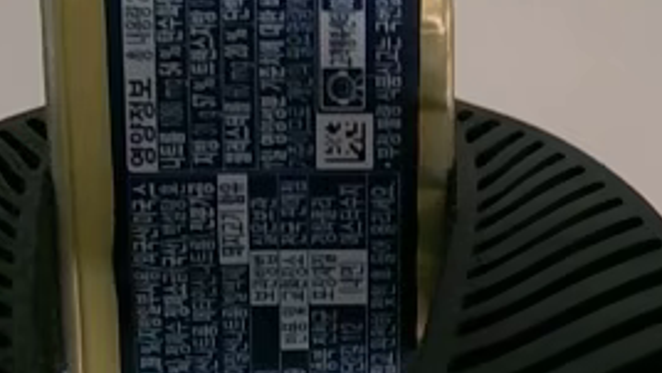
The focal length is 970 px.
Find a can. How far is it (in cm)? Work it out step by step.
Location: (248, 16)
Opposite edges: (59, 196), (446, 182)
Apparent size = √((446 − 59)² + (196 − 182)²) = 387 px
Actual size ≈ 4.6 cm
Depth = focal length × actual size ÷ apparent size = 970 × 4.6 ÷ 387 = 11.5 cm
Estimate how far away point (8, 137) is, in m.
0.12
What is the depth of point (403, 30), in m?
0.11
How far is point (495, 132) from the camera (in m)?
0.12
